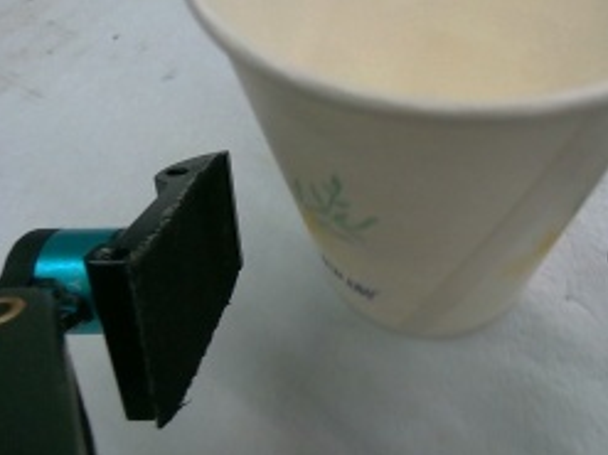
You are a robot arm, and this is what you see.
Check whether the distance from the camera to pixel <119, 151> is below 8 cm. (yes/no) no
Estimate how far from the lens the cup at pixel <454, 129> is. around 5.1 cm
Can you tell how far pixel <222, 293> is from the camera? around 10.3 cm
